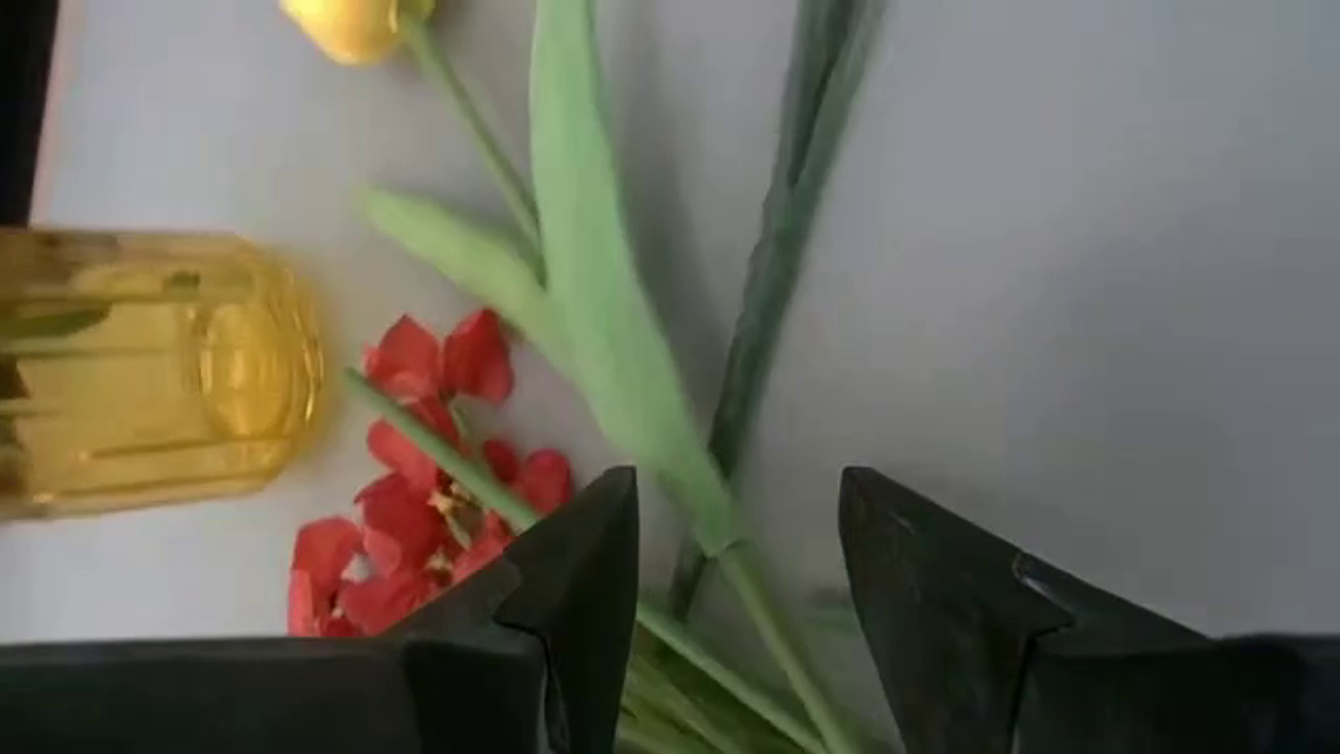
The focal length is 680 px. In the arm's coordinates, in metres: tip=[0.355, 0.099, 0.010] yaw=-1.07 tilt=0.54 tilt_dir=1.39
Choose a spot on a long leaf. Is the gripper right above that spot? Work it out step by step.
Long leaf: pixel (779, 250)
Where the gripper would land: (773, 484)
Error right in the picture ≈ 0.003 m
Error up in the picture ≈ 0.043 m
Picture right, in the arm's axes = (cos(yaw), sin(yaw)) = (cos(-1.07), sin(-1.07)) = (0.480, -0.877)
Picture up, in the arm's axes = (-sin(yaw), cos(yaw)) = (0.877, 0.480)
Move = error right * picture right + error up * picture up = 0.003 * (0.480, -0.877) + 0.043 * (0.877, 0.480) = (0.039, 0.018) m
Target = tip + move = (0.355, 0.099) + (0.039, 0.018) = (0.394, 0.117) m
Length of the move = sqrt(0.039^2 + 0.018^2) = 0.043 m
Lined up (within 0.02 m)? 0.043 >= 0.02, so no
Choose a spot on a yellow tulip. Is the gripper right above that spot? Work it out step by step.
Yellow tulip: pixel (350, 42)
Where the gripper would land: (773, 484)
Error right in the picture ≈ -0.080 m
Error up in the picture ≈ 0.088 m
Picture right, in the arm's axes = (cos(yaw), sin(yaw)) = (cos(-1.07), sin(-1.07)) = (0.480, -0.877)
Picture up, in the arm's axes = (-sin(yaw), cos(yaw)) = (0.877, 0.480)
Move = error right * picture right + error up * picture up = -0.080 * (0.480, -0.877) + 0.088 * (0.877, 0.480) = (0.039, 0.112) m
Target = tip + move = (0.355, 0.099) + (0.039, 0.112) = (0.394, 0.211) m
Length of the move = sqrt(0.039^2 + 0.112^2) = 0.119 m
Lined up (within 0.02 m)? 0.119 >= 0.02, so no
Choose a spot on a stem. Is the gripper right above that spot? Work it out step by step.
Stem: pixel (434, 63)
Where the gripper would land: (773, 484)
Error right in the picture ≈ -0.074 m
Error up in the picture ≈ 0.090 m
Picture right, in the arm's axes = (cos(yaw), sin(yaw)) = (cos(-1.07), sin(-1.07)) = (0.480, -0.877)
Picture up, in the arm's axes = (-sin(yaw), cos(yaw)) = (0.877, 0.480)
Move = error right * picture right + error up * picture up = -0.074 * (0.480, -0.877) + 0.090 * (0.877, 0.480) = (0.043, 0.108) m
Target = tip + move = (0.355, 0.099) + (0.043, 0.108) = (0.398, 0.207) m
Length of the move = sqrt(0.043^2 + 0.108^2) = 0.116 m
Lined up (within 0.02 m)? 0.116 >= 0.02, so no
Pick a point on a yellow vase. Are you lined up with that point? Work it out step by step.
Yellow vase: pixel (164, 375)
Where the gripper would land: (773, 484)
Error right in the picture ≈ -0.126 m
Error up in the picture ≈ 0.021 m
Picture right, in the arm's axes = (cos(yaw), sin(yaw)) = (cos(-1.07), sin(-1.07)) = (0.480, -0.877)
Picture up, in the arm's axes = (-sin(yaw), cos(yaw)) = (0.877, 0.480)
Move = error right * picture right + error up * picture up = -0.126 * (0.480, -0.877) + 0.021 * (0.877, 0.480) = (-0.042, 0.121) m
Target = tip + move = (0.355, 0.099) + (-0.042, 0.121) = (0.313, 0.220) m
Length of the move = sqrt((-0.042)^2 + 0.121^2) = 0.128 m
Lined up (within 0.02 m)? 0.128 >= 0.02, so no
